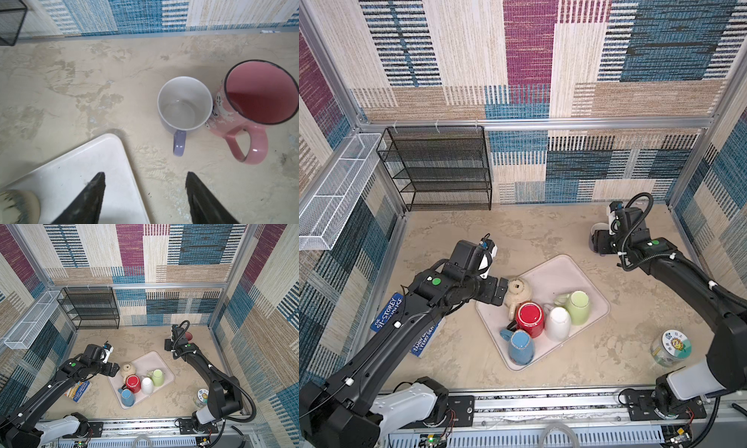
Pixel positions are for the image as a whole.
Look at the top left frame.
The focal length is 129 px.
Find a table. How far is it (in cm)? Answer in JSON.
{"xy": [64, 85], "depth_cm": 35.8}
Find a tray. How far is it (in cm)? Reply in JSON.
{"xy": [87, 163], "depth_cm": 27.7}
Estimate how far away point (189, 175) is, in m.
0.091
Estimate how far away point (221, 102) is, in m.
0.183
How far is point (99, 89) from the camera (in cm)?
33.8
